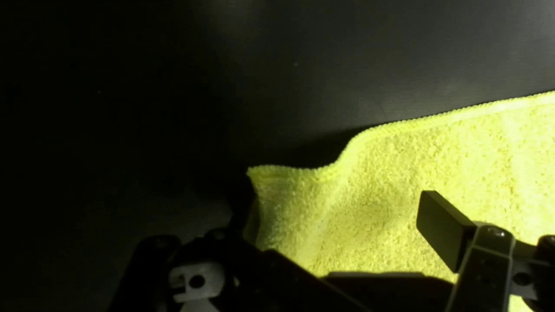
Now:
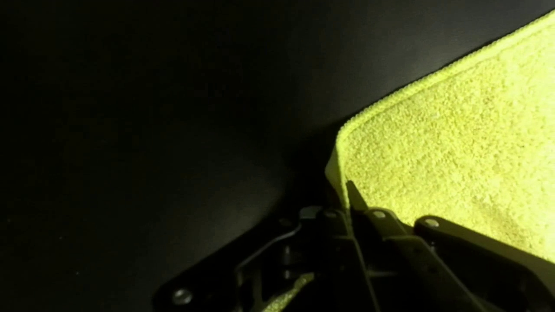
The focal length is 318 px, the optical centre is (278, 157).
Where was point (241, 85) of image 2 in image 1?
[128, 182]
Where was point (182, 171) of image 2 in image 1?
[62, 279]
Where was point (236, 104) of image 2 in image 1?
[123, 203]
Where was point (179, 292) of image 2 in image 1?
on the gripper
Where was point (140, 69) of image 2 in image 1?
[2, 171]
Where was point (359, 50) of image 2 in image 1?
[257, 140]
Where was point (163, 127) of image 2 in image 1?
[35, 233]
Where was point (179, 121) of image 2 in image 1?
[54, 225]
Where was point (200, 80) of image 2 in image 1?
[78, 180]
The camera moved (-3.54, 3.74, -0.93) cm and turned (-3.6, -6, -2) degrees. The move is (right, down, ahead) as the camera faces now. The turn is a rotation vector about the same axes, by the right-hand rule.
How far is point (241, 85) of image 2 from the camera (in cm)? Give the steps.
In image 1: (128, 182)
Lens distortion: small
Corrected for the turn = (128, 182) rotated by (3.6, 6, 2) degrees = (167, 157)
Disparity in x = 167 − 241 = -74 px
Pixels from centre = 167 − 278 = -111 px
Depth = (focal length × move right − pixels from centre × move ahead) / disparity = (318 × (-3.54) − (-111) × (-0.93)) / (-74) = (-1125.72 − 103.23) / (-74) = -1228.95 / (-74) = 16.6 cm
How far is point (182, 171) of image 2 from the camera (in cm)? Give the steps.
In image 1: (62, 279)
Lens distortion: small
Corrected for the turn = (62, 279) rotated by (3.6, 6, 2) degrees = (108, 244)
Disparity in x = 108 − 182 = -74 px
Pixels from centre = 108 − 278 = -170 px
Depth = (focal length × move right − pixels from centre × move ahead) / disparity = (318 × (-3.54) − (-170) × (-0.93)) / (-74) = (-1125.72 − 158.1) / (-74) = -1283.82 / (-74) = 17.3 cm
